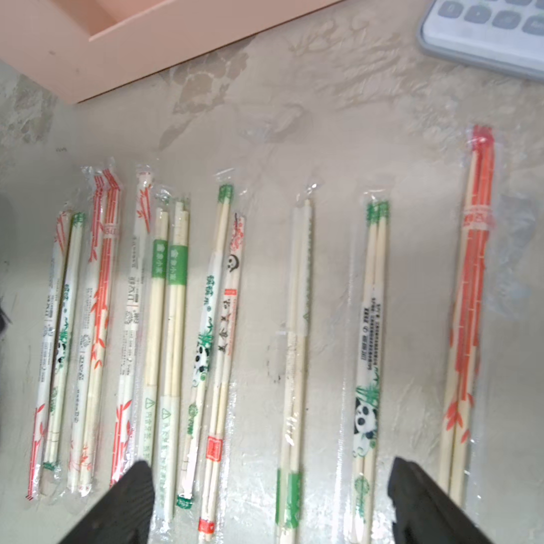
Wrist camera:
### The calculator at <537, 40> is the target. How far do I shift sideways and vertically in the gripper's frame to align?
Right 0.126 m and up 0.119 m.

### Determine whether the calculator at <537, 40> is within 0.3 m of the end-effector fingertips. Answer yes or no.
Yes.

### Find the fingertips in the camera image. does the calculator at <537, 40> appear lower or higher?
Higher.

